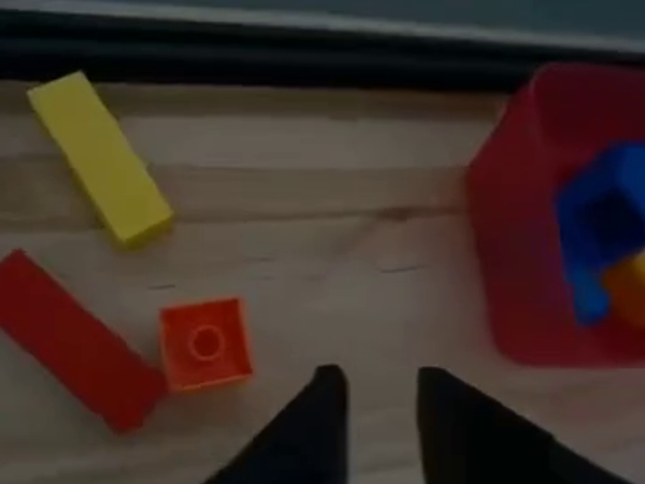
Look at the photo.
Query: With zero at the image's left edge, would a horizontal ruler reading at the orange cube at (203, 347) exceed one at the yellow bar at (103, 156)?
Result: yes
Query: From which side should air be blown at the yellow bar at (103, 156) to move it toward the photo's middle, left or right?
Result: left
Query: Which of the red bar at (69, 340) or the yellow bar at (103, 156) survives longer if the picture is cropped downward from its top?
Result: the red bar
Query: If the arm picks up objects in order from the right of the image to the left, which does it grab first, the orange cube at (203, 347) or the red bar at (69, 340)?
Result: the orange cube
